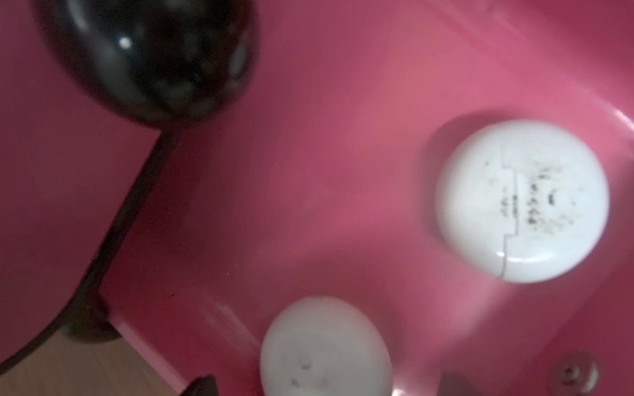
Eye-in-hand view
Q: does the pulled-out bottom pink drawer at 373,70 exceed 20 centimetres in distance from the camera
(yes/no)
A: no
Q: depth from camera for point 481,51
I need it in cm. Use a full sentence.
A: In this image, the depth of point 481,51 is roughly 11.9 centimetres.
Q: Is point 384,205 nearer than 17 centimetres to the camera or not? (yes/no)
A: yes
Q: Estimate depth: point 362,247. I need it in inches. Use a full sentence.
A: The range from the camera to point 362,247 is 5.1 inches.
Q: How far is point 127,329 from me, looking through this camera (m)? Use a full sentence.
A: Measured from the camera, point 127,329 is 0.112 metres away.
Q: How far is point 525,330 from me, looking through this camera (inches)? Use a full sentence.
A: The range from the camera to point 525,330 is 4.4 inches.
